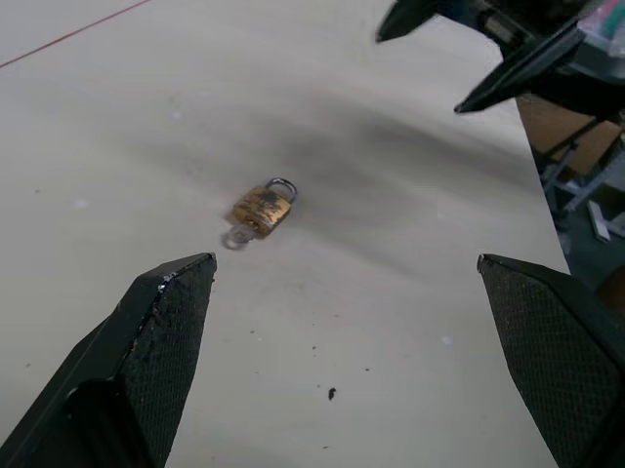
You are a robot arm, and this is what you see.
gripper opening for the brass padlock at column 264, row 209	2.5cm.
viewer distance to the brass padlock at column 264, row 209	20.3cm.
